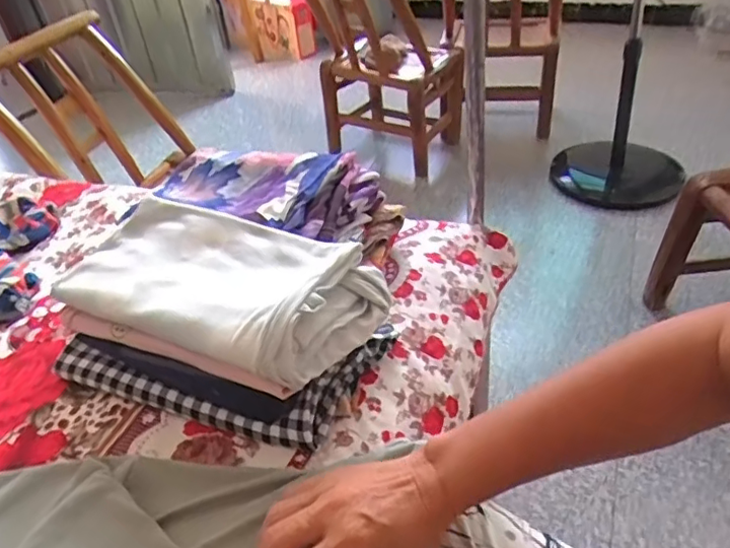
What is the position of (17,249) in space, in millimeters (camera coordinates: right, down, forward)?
(-449, -32, 749)

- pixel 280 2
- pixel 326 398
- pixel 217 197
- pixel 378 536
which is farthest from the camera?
pixel 280 2

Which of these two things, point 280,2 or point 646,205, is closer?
point 646,205

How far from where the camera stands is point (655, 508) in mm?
951

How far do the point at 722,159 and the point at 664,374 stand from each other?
1.740 meters

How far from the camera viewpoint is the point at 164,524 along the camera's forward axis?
418 mm

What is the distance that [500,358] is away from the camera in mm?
1167

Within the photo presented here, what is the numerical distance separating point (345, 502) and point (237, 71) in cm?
232.0

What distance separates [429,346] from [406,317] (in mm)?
40

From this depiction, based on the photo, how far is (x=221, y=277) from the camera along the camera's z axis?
19.98 inches

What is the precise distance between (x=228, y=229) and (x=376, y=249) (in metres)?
0.160

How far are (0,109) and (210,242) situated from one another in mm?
679

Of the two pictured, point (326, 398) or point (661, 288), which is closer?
point (326, 398)

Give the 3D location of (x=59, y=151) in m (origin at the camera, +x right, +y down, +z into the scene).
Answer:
(-0.580, -0.232, 1.099)

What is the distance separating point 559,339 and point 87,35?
1.158 metres

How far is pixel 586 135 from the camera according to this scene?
2.025 metres

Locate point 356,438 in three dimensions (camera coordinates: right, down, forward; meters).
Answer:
(-0.007, 0.134, 0.472)

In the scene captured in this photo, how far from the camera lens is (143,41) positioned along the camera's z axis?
2.137 m

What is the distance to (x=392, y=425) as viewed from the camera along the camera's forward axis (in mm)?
489

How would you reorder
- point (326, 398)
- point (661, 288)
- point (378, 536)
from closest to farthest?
point (378, 536) < point (326, 398) < point (661, 288)

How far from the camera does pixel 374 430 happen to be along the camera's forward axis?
479 millimetres

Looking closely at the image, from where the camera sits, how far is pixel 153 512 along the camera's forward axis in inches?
16.79

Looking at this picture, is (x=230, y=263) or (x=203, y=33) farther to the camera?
(x=203, y=33)
